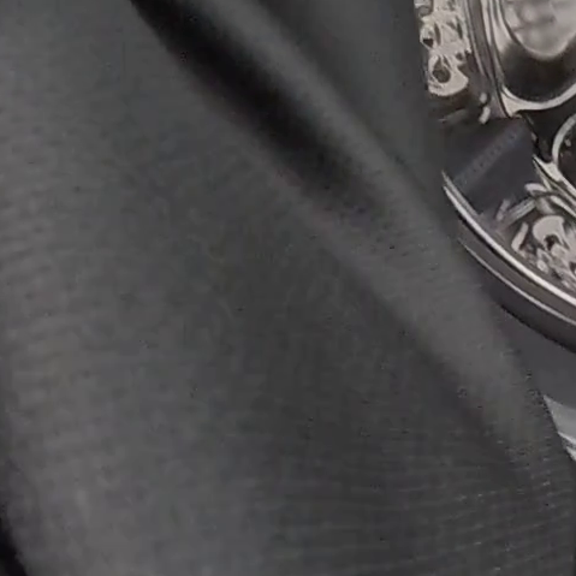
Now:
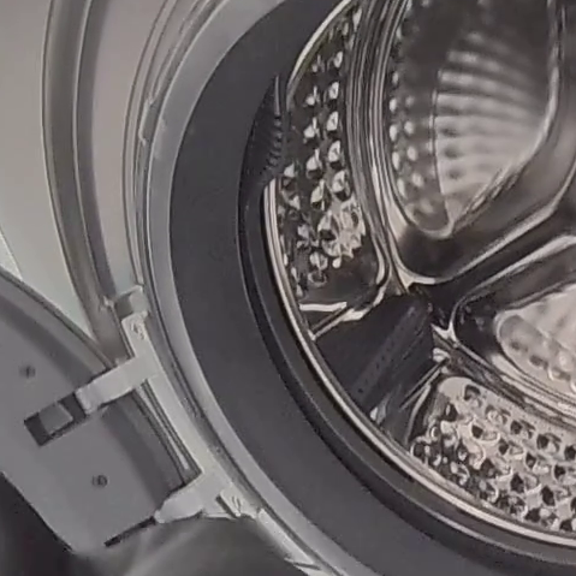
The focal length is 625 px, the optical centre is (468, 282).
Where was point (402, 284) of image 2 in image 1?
[504, 107]
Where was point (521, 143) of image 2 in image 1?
out of view
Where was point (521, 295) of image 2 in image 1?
out of view
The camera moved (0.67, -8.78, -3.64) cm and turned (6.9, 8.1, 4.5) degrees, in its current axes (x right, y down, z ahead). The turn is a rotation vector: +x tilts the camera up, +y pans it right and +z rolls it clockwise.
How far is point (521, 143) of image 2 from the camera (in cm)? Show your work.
In image 1: out of view, so can't triangulate
Depth ≈ 47.4 cm
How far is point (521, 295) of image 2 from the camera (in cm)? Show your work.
In image 1: out of view, so can't triangulate
Depth ≈ 54.0 cm
